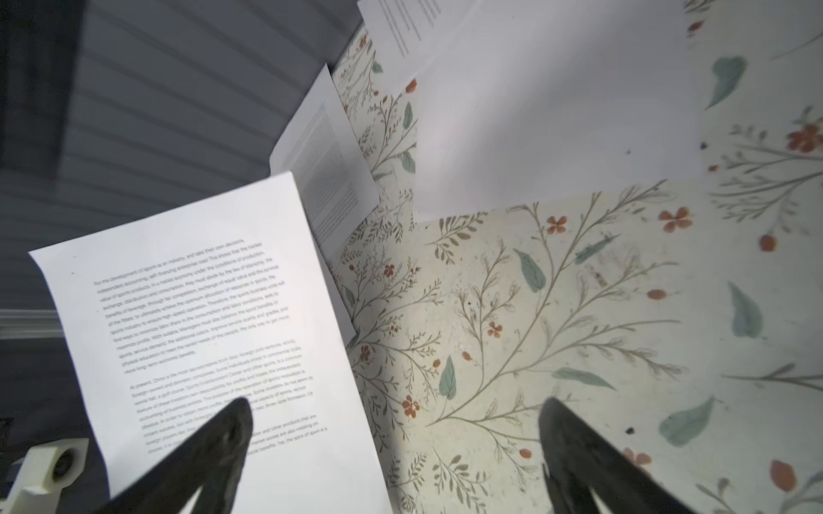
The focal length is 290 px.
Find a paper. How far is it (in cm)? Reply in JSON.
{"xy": [190, 295], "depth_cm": 21.4}
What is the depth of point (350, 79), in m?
0.422
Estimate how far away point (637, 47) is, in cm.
19.2
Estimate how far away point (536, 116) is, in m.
0.231
